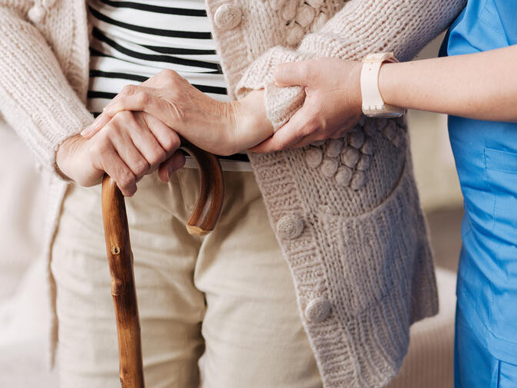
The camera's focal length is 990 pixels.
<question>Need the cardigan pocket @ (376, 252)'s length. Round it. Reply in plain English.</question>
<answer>In real life, the cardigan pocket @ (376, 252) is about 0.16 m long.</answer>
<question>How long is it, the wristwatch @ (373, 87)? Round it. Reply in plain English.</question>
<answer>The length of the wristwatch @ (373, 87) is about 0.06 m.</answer>
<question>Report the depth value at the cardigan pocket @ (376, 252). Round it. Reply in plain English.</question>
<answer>The distance from the camera to the cardigan pocket @ (376, 252) is 0.99 m.</answer>
